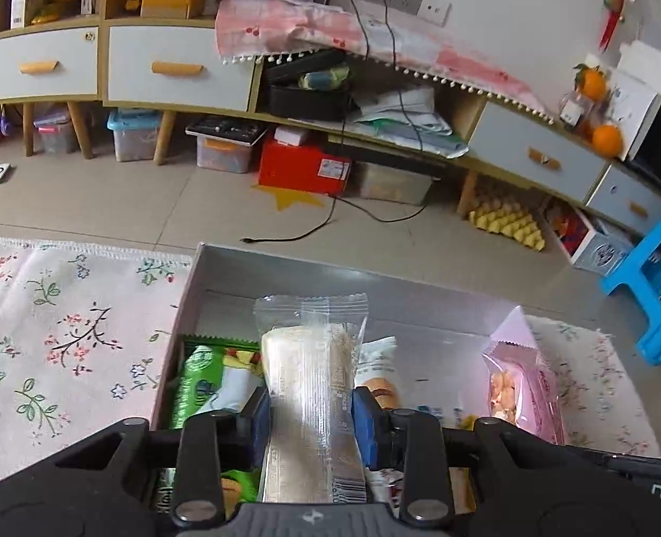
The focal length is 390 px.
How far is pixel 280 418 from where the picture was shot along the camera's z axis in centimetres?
13.1

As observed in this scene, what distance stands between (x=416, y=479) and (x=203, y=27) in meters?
0.89

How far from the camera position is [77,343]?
20.7cm

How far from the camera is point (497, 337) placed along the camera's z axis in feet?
0.99

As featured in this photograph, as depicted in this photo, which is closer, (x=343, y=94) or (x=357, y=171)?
(x=343, y=94)

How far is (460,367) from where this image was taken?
0.917 ft

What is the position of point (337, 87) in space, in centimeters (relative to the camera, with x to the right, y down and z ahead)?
(1.8, -39.9, 80.1)

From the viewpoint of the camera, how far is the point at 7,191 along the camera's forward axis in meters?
0.74

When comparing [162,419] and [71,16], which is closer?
[162,419]

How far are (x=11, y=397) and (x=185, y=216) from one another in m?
0.70

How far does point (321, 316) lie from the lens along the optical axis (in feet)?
0.53

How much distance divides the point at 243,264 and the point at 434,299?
0.14 metres

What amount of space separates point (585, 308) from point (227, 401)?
3.762 feet

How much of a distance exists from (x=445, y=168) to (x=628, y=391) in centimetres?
77.5

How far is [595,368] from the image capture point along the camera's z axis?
0.33 meters

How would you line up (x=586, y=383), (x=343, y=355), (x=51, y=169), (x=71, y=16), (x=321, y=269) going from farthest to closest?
(x=51, y=169) > (x=71, y=16) > (x=586, y=383) > (x=321, y=269) > (x=343, y=355)

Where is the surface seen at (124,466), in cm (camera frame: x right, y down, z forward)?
(-4.2, 4.0, 6.5)

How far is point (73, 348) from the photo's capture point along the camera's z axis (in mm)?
204

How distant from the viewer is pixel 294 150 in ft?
3.01

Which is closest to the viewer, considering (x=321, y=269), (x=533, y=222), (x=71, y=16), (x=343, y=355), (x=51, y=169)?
(x=343, y=355)

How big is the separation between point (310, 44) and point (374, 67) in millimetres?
209

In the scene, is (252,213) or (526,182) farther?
(526,182)

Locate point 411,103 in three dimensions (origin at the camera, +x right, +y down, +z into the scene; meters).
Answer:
(0.198, -0.401, 0.879)
